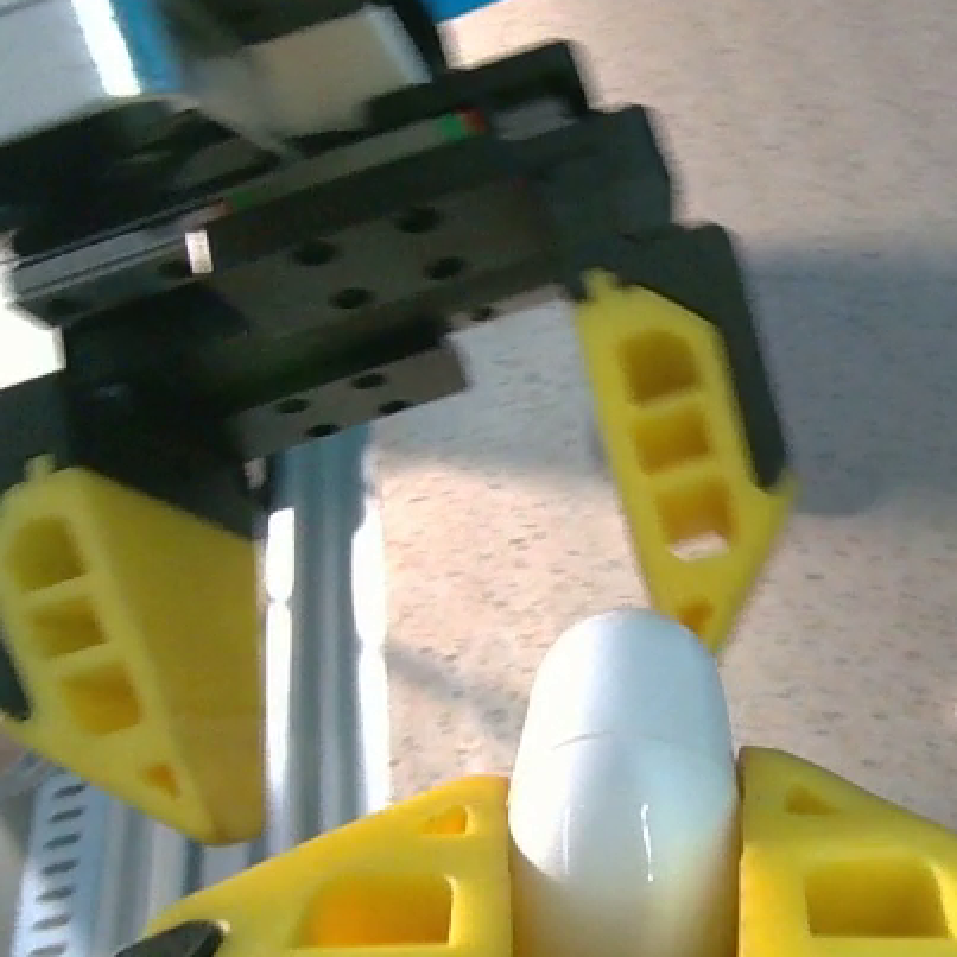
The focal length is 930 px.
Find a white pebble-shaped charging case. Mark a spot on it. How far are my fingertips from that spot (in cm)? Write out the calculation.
Where the fingertips would meet: pixel (620, 817), depth ≈ 9.3 cm
White pebble-shaped charging case: pixel (625, 808), depth ≈ 7.4 cm
Forward = object depth − fingertip depth = 7.4 − 9.3 = -1.9 cm
Right of the fingertips ≈ 0.0 cm
Down from the fingertips ≈ -0.8 cm
Straight-line distance = √(forward² + right² + down²) = √((-1.9)² + 0.0² + (-0.8)²) = 2.1 cm
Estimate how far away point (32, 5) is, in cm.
7.4
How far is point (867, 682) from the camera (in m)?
0.34
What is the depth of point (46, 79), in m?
0.07
